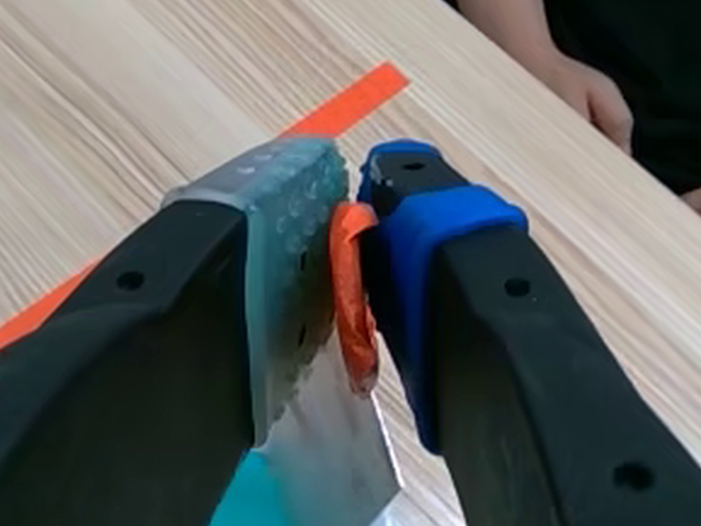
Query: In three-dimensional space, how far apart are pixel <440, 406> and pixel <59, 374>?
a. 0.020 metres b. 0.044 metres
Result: b
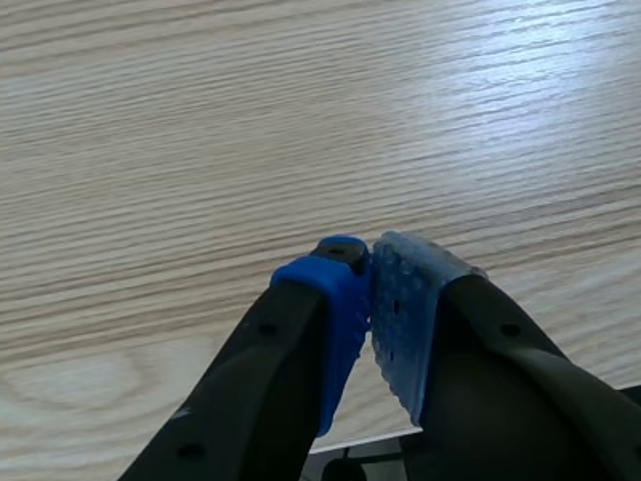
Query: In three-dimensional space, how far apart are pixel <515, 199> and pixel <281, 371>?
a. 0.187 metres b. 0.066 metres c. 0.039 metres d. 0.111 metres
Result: d
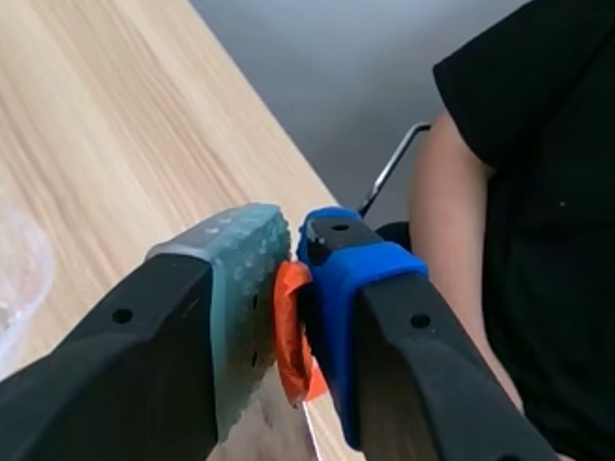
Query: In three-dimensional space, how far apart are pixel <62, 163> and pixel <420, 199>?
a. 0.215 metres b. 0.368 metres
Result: b
